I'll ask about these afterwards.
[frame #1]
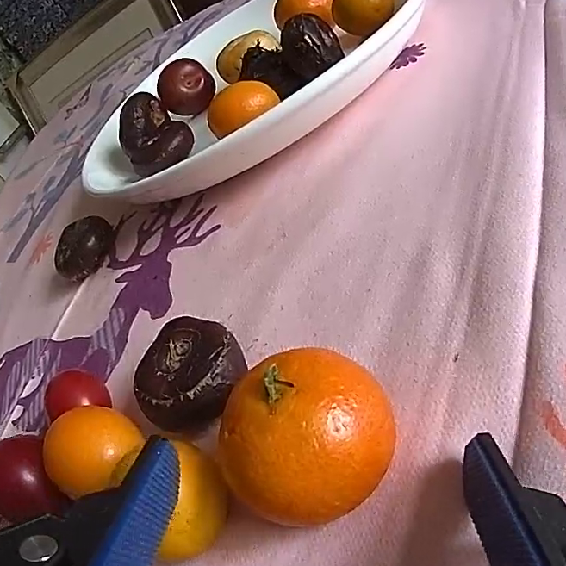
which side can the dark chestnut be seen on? left
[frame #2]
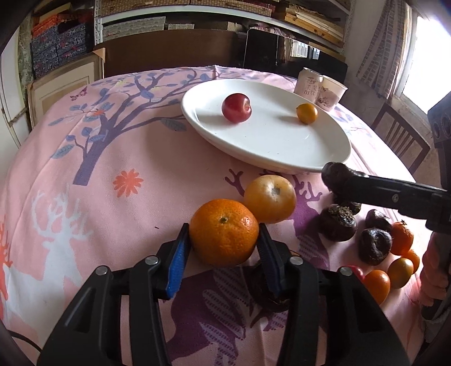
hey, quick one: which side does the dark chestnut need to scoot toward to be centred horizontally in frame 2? left
